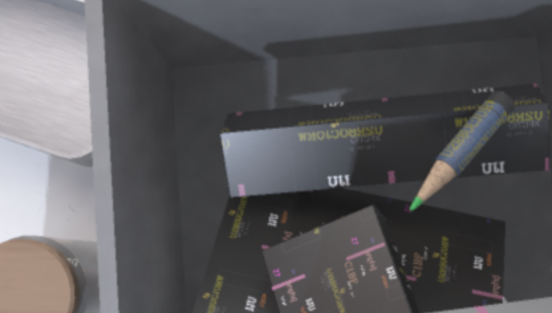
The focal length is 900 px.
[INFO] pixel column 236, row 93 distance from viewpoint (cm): 70
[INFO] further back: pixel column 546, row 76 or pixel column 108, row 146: pixel column 546, row 76
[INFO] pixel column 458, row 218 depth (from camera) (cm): 60
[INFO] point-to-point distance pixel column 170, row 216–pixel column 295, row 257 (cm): 14
